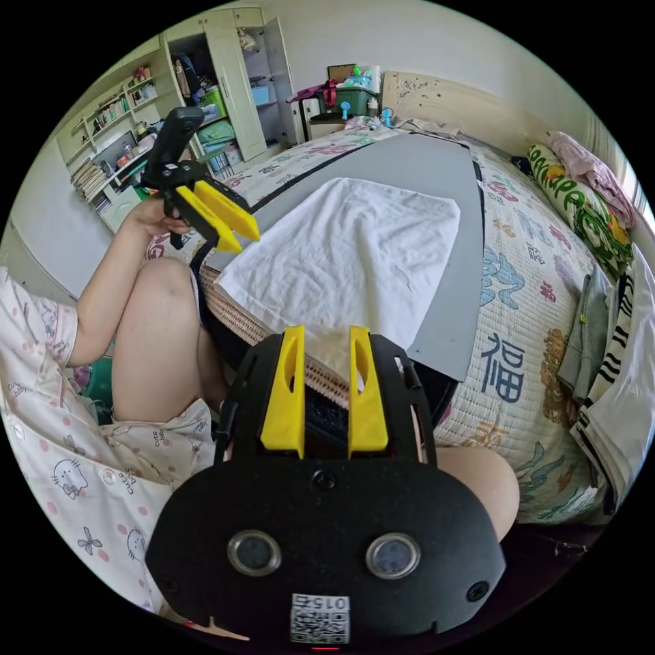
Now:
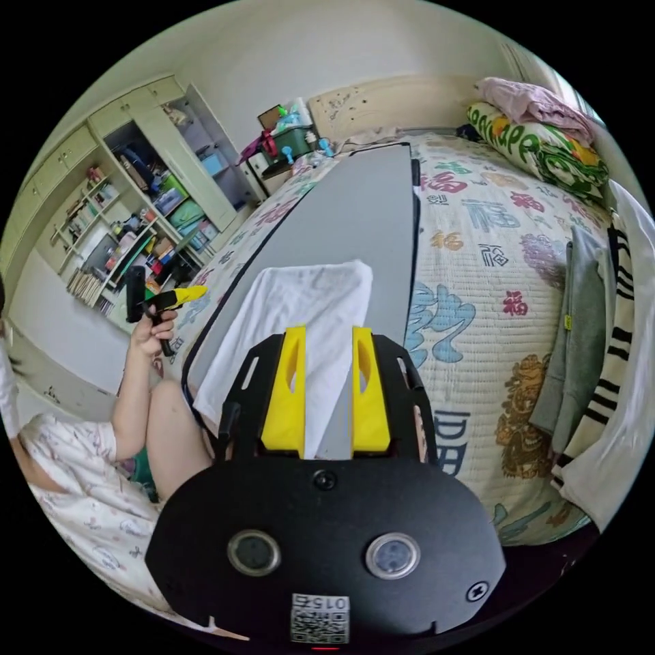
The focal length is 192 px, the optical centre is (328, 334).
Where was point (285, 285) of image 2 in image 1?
[369, 194]
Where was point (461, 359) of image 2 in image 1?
[517, 309]
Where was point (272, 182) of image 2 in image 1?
[317, 129]
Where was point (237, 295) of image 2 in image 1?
[291, 194]
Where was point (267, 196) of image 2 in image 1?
[308, 139]
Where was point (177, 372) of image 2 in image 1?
[186, 257]
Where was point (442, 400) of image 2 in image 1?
[506, 333]
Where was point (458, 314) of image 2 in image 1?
[513, 278]
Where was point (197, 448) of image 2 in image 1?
[190, 350]
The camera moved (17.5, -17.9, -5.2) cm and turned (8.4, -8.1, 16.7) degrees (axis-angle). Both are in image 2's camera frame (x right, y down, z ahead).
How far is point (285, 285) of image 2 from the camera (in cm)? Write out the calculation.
Same point in image 1: (369, 194)
Lens distortion: too large to triangulate
Estimated depth: about 48.3 cm
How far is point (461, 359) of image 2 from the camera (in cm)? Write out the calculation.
Same point in image 1: (517, 309)
Lens distortion: too large to triangulate
Estimated depth: about 29.7 cm
